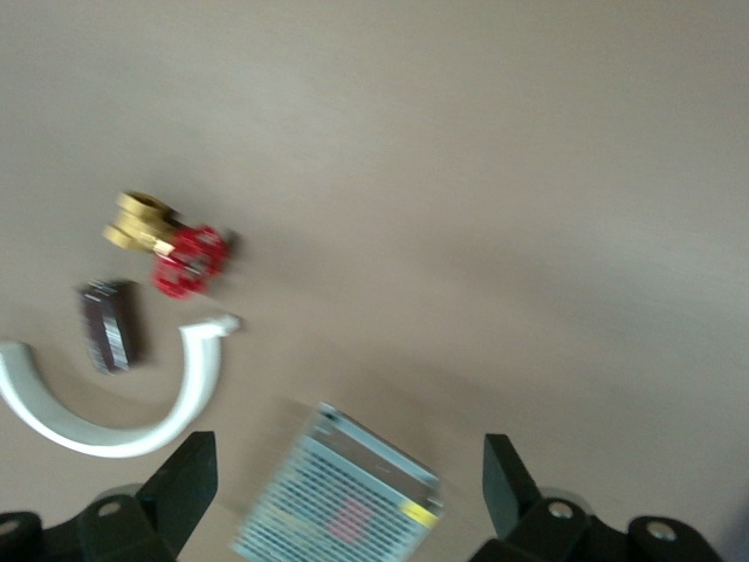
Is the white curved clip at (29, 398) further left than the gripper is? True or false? true
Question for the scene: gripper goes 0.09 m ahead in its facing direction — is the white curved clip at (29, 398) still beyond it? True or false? true
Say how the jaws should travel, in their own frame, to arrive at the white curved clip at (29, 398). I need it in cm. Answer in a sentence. Go 25.1 cm to the left, 3.7 cm down and 16.9 cm forward.
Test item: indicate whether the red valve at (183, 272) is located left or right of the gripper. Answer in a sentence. With the gripper as reference, the red valve at (183, 272) sits to the left.
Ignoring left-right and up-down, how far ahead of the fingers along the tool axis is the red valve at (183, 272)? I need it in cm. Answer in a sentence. The forward distance from the fingertips along the gripper's pointing direction to the red valve at (183, 272) is 12.1 cm.
